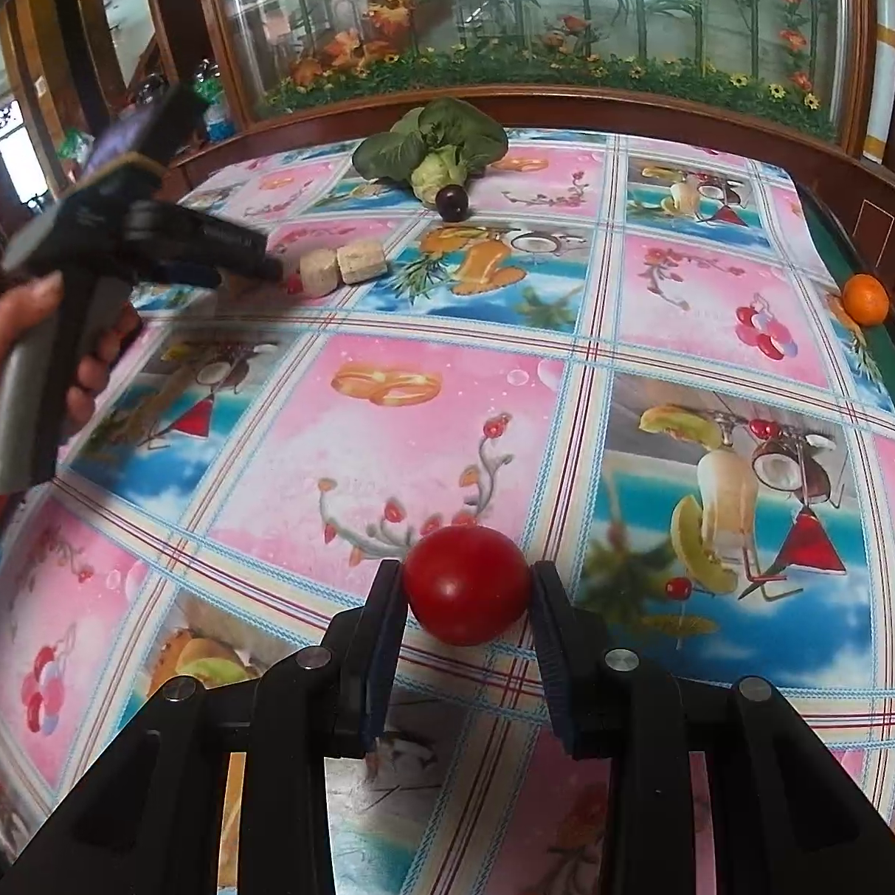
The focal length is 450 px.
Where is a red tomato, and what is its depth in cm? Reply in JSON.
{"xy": [467, 580], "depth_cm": 9.8}
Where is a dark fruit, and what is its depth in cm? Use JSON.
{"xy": [451, 200], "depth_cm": 28.9}
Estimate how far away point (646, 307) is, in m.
0.22
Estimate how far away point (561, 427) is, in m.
0.18
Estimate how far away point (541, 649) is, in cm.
9.3
